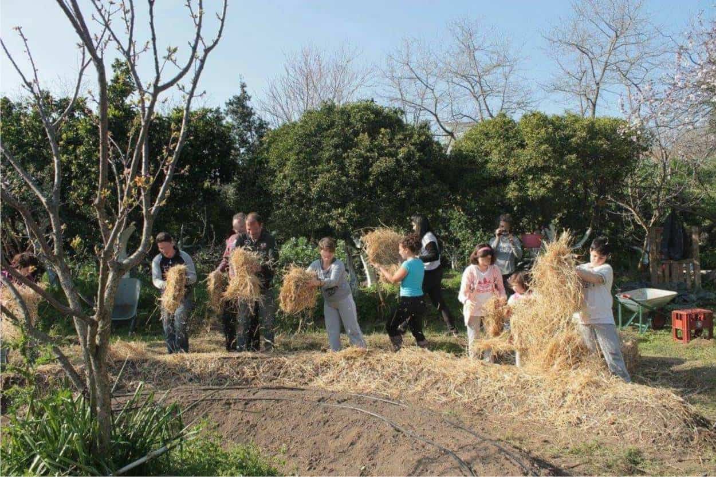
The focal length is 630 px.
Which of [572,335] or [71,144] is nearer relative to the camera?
[572,335]

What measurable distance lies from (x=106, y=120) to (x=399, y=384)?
12.9ft

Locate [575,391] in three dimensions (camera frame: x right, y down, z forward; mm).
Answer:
(1860, 1313, 5379)

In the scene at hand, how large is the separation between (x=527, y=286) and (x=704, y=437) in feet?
8.38

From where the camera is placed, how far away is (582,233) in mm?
12836

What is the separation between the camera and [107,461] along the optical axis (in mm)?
3574

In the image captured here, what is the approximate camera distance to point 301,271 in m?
7.17

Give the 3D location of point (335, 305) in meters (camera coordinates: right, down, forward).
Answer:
(-0.27, 0.79, 7.39)

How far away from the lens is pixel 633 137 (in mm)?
11102

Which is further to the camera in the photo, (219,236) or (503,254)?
(219,236)

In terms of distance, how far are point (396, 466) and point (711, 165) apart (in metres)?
16.1

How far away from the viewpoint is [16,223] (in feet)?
37.0

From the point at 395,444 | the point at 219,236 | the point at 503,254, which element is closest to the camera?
the point at 395,444

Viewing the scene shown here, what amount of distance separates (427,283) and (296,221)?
3.28 meters

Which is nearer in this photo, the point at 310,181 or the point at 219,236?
the point at 310,181

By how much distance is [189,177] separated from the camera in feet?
38.0

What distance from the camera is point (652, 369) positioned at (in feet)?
22.9

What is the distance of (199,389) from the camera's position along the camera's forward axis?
19.7 ft

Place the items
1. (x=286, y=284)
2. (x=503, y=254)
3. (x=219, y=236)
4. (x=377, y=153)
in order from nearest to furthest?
1. (x=286, y=284)
2. (x=503, y=254)
3. (x=377, y=153)
4. (x=219, y=236)

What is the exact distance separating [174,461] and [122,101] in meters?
8.11

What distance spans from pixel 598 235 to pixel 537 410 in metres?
8.03

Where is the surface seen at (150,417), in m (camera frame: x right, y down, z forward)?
(-1.30, 1.12, 3.93)

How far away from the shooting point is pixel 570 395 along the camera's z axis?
5348 millimetres
